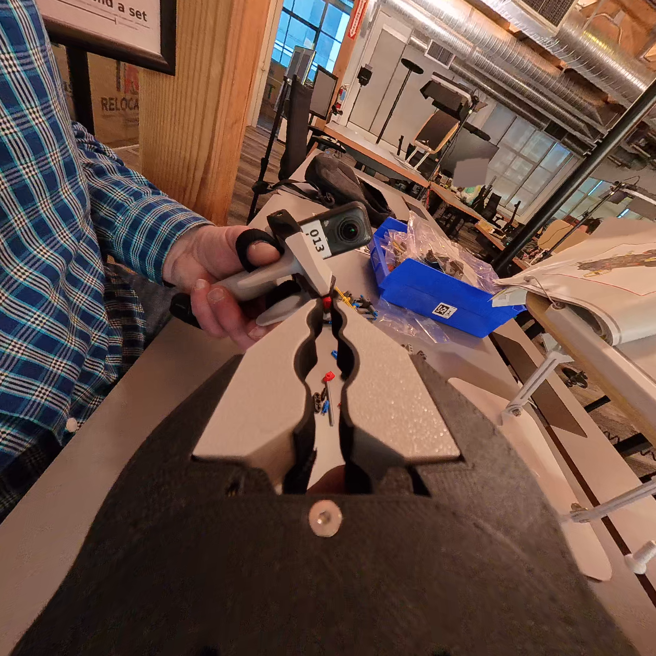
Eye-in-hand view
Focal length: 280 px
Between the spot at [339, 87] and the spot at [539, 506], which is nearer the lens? Looks like the spot at [539, 506].
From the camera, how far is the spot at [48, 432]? That's 7.4 inches.
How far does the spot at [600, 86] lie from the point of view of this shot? Looks like 148.7 inches.
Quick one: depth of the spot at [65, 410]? Roughly 7.7 inches from the viewpoint.
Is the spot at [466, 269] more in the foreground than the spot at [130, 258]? No.
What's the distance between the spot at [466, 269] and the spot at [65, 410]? Around 23.3 inches, point to point.
